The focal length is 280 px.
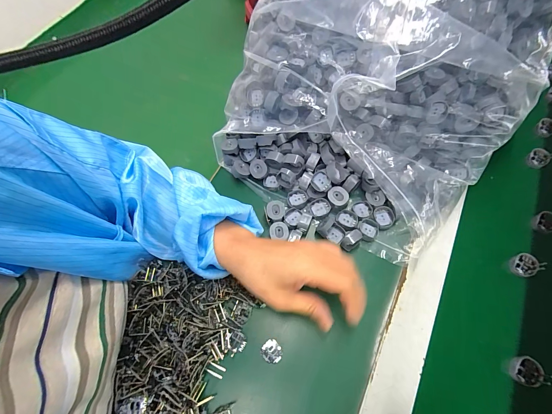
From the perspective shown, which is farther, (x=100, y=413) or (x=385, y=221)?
(x=385, y=221)

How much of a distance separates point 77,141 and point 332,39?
13.10 inches

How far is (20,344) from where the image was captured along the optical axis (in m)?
0.224

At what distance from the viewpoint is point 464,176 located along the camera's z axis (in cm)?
36.6

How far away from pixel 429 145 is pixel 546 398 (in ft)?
1.578

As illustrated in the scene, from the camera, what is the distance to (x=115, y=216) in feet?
1.082

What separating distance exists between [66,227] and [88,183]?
1.87 inches

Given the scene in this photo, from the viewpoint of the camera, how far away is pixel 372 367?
316mm

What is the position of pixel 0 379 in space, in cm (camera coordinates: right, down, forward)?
(-19.8, 12.4, 20.4)

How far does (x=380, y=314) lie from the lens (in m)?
0.335

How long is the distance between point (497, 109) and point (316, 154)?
0.728ft

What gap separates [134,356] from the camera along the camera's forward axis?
331 millimetres

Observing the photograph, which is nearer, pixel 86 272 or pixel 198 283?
pixel 86 272

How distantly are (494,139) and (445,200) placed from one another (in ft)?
0.318

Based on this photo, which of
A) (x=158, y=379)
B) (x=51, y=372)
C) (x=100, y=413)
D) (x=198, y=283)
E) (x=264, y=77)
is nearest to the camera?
(x=51, y=372)

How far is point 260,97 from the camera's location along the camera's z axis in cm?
41.7

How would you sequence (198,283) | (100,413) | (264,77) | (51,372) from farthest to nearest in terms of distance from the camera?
(264,77)
(198,283)
(100,413)
(51,372)

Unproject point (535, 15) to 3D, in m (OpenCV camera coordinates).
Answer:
(0.315, -0.232, 0.345)

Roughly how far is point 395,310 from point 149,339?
29.5cm

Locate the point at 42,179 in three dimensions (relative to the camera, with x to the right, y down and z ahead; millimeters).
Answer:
(-207, -24, 251)

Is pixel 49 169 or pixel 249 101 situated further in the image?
pixel 249 101

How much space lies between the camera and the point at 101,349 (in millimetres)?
271

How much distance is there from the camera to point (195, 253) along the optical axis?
293mm
